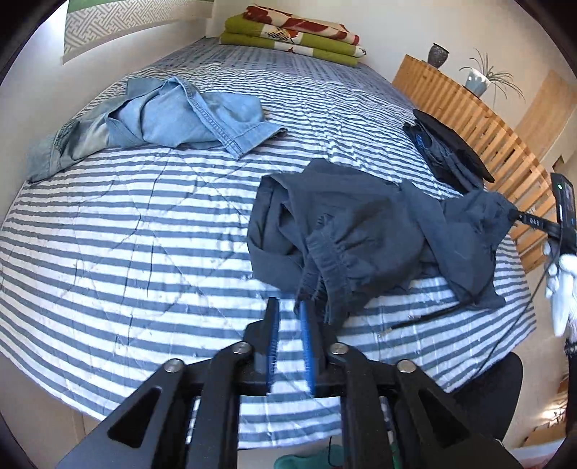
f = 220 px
Operator: Do you think pixel (215,105) or pixel (152,298) is closer to the camera?
Robot: pixel (152,298)
Operator: How far is pixel (237,248) from the bed at pixel (126,235)? Use inches. Digits only.
Robot: 5.6
Operator: Tell me the distance from the viewpoint to the bed at pixel (126,235). Use inches. Digits only.
Robot: 8.6
Operator: Work out how far pixel (269,119) is from the camera's viewpoint. Use inches. Digits only.
Robot: 15.9
Operator: At what distance from the camera does pixel (370,104) appear? Use inches. Digits only.
Robot: 24.7
Operator: Report the point-to-point distance between pixel (215,105) and pixel (269,119). Use inches. Digits only.
Robot: 4.6
Operator: What's the camera depth reading for pixel (237,248)? Use inches. Digits only.
Robot: 9.5
Operator: Depth to pixel (207,80), please. Use inches. Digits only.
Robot: 19.5
